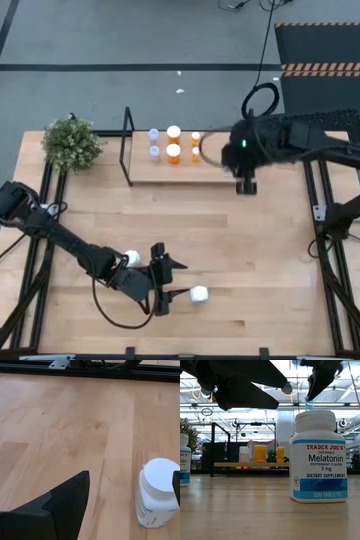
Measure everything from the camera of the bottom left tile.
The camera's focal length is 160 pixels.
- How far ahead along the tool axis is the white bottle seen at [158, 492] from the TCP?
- 0.027 meters more.
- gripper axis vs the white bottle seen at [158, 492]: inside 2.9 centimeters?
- No.
